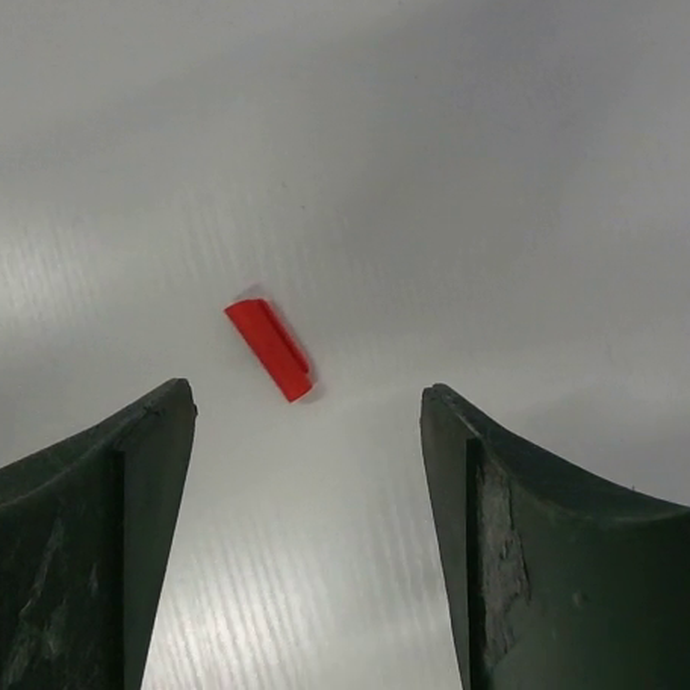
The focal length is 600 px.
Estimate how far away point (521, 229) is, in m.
0.22
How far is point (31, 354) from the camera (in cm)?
23.2
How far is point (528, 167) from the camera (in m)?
0.22
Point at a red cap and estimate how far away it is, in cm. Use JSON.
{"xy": [254, 318], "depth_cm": 21.6}
